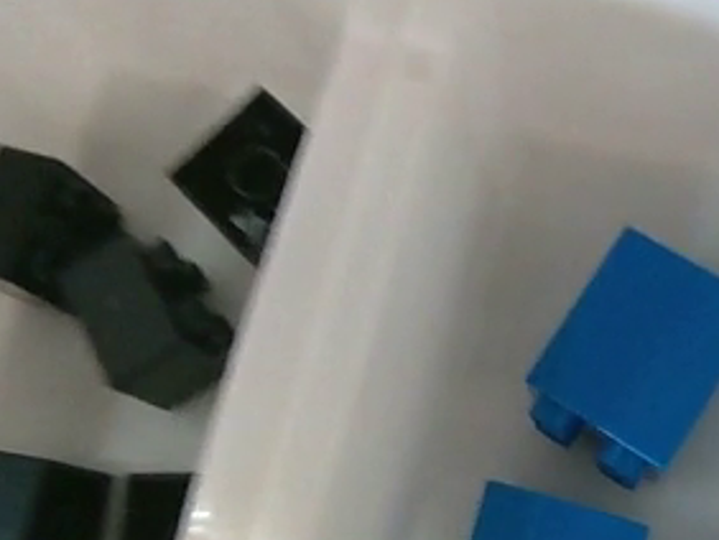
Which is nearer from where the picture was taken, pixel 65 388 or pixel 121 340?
pixel 121 340

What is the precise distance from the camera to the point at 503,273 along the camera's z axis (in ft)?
0.778

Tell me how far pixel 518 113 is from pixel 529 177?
0.063 feet

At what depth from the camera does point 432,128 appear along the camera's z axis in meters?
0.171

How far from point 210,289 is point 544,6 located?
112 millimetres

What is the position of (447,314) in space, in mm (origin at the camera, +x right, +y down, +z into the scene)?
(19, 10, 215)

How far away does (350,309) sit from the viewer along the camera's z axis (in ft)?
0.534

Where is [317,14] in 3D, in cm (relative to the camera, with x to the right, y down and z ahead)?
(-0.9, -5.6, 21.8)

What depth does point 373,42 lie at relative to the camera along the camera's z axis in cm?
17.8

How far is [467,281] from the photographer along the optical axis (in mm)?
228

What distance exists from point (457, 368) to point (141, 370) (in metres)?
0.071

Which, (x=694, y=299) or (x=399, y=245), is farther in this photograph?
(x=694, y=299)

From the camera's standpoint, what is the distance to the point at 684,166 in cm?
23.3

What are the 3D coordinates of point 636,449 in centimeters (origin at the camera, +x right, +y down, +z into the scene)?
(5.3, 3.4, 18.7)

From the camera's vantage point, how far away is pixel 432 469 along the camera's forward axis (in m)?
0.227

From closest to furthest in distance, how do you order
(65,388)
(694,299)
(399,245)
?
(399,245)
(694,299)
(65,388)

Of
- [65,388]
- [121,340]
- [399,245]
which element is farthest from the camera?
[65,388]

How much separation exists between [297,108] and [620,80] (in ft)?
0.277

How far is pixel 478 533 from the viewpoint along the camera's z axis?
190mm

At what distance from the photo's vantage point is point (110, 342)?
0.223 m

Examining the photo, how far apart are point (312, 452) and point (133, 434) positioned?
10.5 cm
